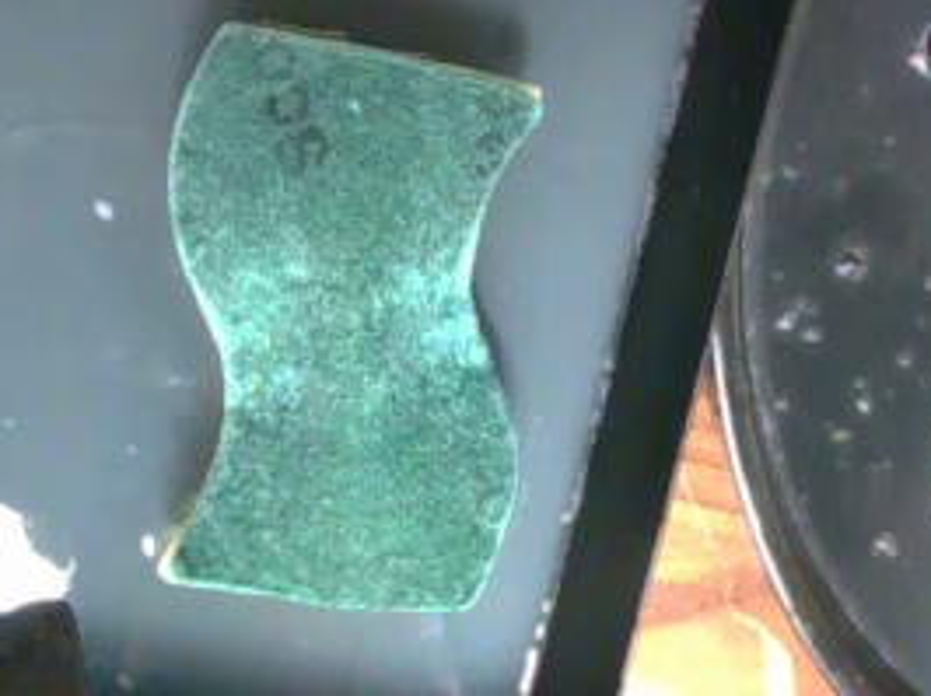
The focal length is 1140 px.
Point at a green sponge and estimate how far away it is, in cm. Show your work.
Pixel: (348, 141)
Edge pixels: (328, 603), (360, 47)
Span in pixels = √((360 - 328)² + (603 - 47)²) = 557 px
Real span ≈ 11.6 cm
Distance = focal length · real span / span in pixels = 1140 · 11.6 / 557 = 23.7 cm
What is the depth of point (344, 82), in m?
0.23
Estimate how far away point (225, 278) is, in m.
0.23
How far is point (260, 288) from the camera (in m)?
0.23
